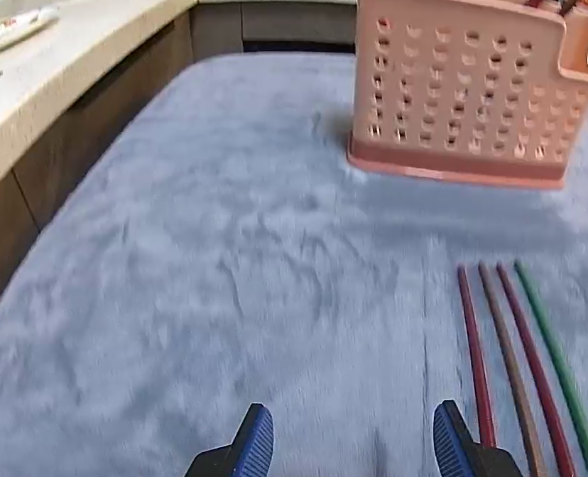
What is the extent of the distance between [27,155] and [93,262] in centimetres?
17.2

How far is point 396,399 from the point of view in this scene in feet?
0.637

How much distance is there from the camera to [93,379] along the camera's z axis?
207 millimetres

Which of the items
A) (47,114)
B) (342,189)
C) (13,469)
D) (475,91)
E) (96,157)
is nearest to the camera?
(13,469)

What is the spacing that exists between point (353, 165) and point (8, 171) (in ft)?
0.985

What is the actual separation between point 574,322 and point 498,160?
0.141 metres

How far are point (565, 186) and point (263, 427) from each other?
33.0 centimetres

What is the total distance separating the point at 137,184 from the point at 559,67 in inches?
12.61

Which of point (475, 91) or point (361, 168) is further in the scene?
point (361, 168)

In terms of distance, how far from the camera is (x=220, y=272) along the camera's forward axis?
0.846 ft

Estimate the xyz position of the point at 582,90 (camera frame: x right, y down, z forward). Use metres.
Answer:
(0.203, -0.116, 0.255)

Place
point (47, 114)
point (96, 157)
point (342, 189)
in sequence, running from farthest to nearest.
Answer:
point (96, 157) > point (47, 114) > point (342, 189)

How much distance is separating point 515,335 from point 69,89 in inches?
17.33

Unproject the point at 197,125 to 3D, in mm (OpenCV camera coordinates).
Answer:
(-90, -105, 391)

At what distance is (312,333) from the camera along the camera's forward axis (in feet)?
0.736

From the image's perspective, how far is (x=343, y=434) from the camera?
0.600ft

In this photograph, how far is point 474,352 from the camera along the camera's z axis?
20.9cm

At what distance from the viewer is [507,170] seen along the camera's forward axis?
31.1 cm

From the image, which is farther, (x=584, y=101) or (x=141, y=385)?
(x=584, y=101)

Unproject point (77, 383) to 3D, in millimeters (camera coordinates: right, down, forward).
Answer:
(-119, 73, 205)

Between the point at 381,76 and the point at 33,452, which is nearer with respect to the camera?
the point at 33,452

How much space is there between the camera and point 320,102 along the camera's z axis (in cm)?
41.7

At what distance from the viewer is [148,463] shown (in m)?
0.174
